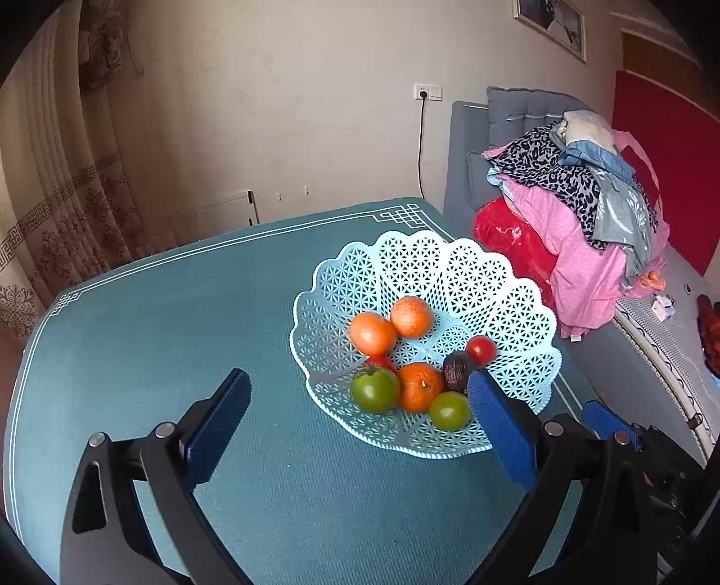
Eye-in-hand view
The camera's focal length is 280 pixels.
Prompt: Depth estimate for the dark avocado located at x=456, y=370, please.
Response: about 19.4cm

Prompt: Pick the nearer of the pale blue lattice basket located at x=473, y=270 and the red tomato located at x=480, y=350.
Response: the red tomato

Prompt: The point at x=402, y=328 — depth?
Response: about 23.2cm

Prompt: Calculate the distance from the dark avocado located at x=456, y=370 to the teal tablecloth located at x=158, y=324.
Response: about 32.7cm

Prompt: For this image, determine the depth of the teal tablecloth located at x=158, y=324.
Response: about 27.3cm

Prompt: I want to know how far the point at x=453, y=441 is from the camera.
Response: about 15.0cm

